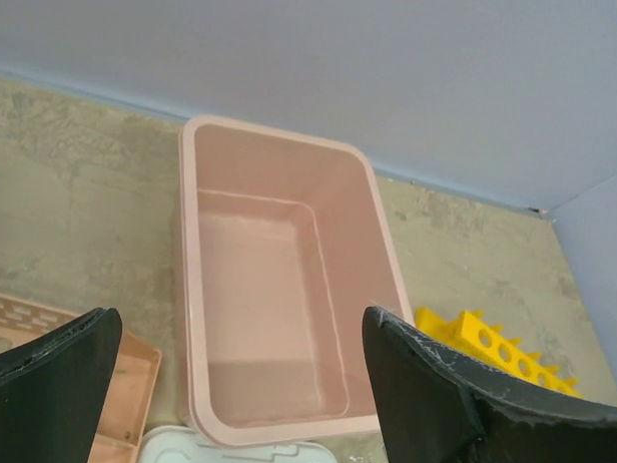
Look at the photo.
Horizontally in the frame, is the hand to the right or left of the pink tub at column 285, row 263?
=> Left
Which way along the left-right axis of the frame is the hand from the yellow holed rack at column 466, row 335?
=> Left
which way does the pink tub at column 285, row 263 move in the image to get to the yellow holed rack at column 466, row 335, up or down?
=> Down
